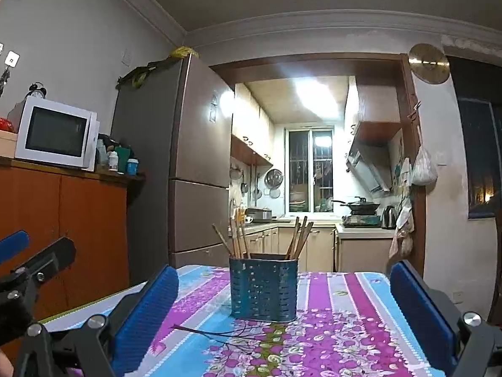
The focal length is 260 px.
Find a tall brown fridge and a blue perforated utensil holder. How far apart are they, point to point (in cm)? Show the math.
Tall brown fridge: at (174, 121), depth ≈ 117.4 cm
Blue perforated utensil holder: at (263, 283), depth ≈ 50.8 cm
Gap in the image plane ≈ 74.3 cm
Depth gap = 117.4 - 50.8 = 66.6 cm
Distance = sqrt(gap in the image plane^2 + depth gap^2) = sqrt(74.3^2 + 66.6^2) = 99.8 cm
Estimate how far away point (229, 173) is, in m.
1.671
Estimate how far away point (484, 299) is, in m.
1.400
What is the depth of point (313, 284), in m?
0.793
